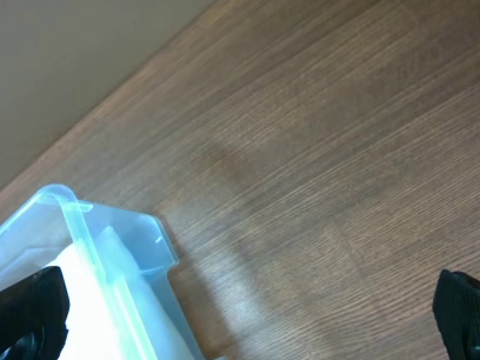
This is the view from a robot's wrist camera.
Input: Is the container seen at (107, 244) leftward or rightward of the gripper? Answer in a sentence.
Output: For alignment with the container seen at (107, 244), the direction of travel is left.
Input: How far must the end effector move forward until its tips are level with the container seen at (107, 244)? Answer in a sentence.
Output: Looking down the gripper's axis, the fingertips are behind the container seen at (107, 244) by 0.18 meters.
